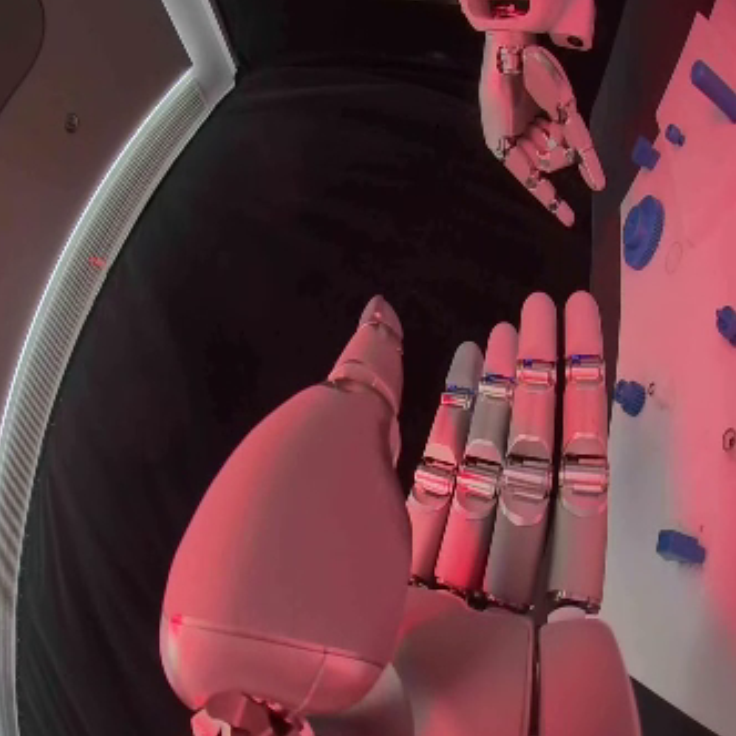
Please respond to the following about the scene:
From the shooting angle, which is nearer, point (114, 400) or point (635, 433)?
point (635, 433)

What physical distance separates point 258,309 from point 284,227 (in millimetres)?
210

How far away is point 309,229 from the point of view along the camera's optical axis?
76.0 cm

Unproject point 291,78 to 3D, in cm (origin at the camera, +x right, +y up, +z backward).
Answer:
(-34.2, 105.1, -111.3)

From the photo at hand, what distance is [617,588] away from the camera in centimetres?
13.8

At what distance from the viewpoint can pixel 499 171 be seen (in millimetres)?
722

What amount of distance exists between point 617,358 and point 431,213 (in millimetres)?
567

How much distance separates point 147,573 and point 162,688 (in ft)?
0.806

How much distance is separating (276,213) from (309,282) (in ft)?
0.822

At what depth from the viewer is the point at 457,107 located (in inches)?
33.19

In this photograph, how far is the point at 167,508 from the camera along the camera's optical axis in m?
0.595

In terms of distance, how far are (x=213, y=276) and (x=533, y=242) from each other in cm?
83.5

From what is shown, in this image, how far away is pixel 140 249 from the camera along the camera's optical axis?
912mm

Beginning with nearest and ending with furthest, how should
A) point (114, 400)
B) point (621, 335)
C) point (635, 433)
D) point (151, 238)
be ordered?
point (635, 433) < point (621, 335) < point (114, 400) < point (151, 238)

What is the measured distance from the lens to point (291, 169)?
0.863 m

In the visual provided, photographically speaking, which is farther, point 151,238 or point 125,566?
point 151,238

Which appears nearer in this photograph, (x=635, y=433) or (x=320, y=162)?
(x=635, y=433)

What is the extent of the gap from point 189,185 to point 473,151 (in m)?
0.996

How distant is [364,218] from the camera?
739 mm

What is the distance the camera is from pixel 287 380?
2.079 ft

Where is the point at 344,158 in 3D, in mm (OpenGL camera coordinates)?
(-71, 509, -835)

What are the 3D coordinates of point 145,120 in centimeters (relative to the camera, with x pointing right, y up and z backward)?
(-89.8, 83.2, -88.4)

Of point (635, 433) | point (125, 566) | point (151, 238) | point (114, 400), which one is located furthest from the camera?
point (151, 238)
